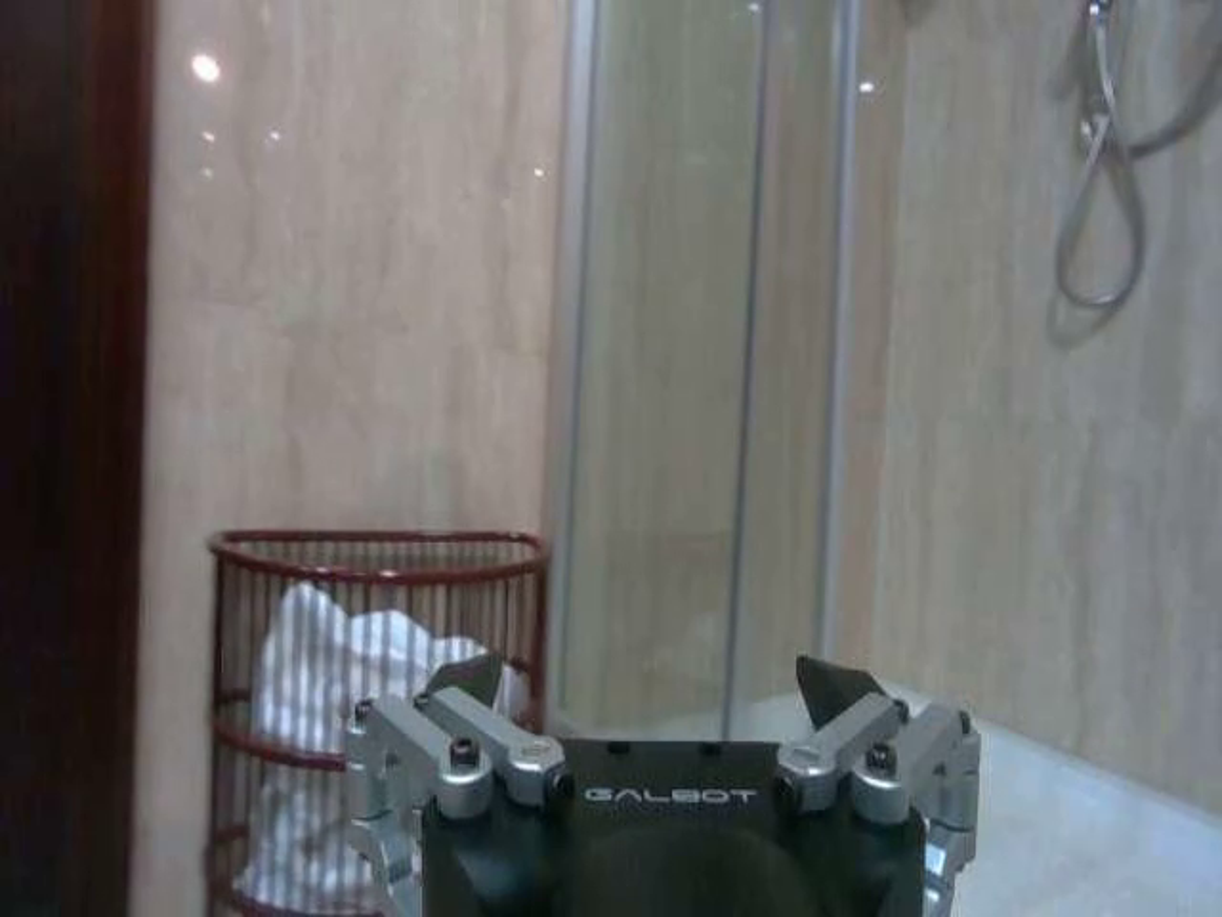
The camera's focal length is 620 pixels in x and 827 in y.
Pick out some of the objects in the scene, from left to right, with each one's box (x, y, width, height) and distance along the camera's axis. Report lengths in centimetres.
brown wire laundry basket: [206, 531, 342, 386]; 61.8 cm
white towel: [237, 583, 292, 330]; 62.0 cm
glass shower door: [552, 0, 282, 736]; 73.2 cm
metal shower hose: [1056, 0, 166, 311]; 113.4 cm

